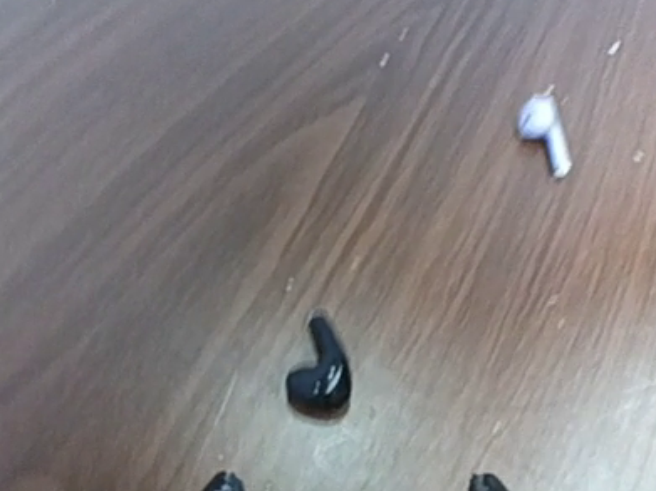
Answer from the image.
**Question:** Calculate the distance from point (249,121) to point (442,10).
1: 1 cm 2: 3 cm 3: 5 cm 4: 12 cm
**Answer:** 4: 12 cm

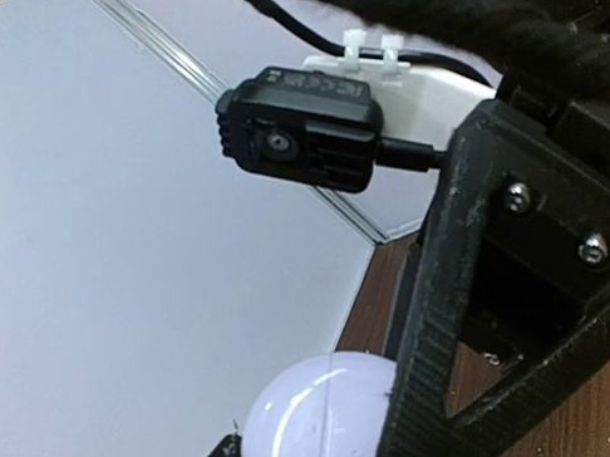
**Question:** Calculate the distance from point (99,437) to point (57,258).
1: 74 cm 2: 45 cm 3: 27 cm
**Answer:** 3: 27 cm

